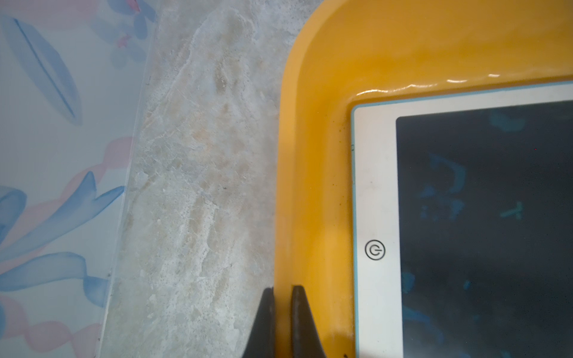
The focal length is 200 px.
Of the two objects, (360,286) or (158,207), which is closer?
(360,286)

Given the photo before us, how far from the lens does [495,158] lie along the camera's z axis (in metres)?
0.124

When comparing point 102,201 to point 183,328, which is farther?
point 102,201

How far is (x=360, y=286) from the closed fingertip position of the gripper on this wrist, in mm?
79

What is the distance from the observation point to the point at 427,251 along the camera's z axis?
0.134 m

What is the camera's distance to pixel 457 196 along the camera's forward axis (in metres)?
0.129

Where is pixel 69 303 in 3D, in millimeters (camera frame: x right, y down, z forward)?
(-243, 130, 227)

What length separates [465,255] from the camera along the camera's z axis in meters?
0.128

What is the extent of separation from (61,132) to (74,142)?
1.3 centimetres

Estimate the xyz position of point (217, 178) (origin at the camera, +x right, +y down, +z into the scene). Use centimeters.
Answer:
(-5.9, -0.2, 18.0)

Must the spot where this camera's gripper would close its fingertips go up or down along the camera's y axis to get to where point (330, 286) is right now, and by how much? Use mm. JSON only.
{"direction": "down", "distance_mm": 24}

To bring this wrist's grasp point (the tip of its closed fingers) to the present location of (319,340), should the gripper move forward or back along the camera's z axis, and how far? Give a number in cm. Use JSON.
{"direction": "back", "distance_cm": 3.1}

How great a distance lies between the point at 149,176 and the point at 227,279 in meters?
0.122

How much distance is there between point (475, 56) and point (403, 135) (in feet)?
0.186

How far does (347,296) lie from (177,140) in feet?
0.640

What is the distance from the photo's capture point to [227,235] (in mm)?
174

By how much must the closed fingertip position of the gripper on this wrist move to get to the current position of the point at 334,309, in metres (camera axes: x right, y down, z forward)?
(0.038, 0.038, 0.053)

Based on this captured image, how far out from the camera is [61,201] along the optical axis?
0.207 meters

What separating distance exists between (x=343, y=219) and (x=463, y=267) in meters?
0.078

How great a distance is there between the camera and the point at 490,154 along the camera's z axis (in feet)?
0.411

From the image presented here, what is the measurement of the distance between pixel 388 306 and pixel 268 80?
188mm

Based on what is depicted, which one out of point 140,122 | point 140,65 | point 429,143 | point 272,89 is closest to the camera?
point 429,143

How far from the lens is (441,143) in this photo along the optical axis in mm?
134

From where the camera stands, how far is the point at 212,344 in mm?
172

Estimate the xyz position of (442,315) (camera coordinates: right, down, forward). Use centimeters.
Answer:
(10.4, 8.3, 13.1)

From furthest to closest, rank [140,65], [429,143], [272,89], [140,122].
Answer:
[140,65] > [140,122] > [272,89] > [429,143]

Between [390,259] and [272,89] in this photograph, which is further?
[272,89]
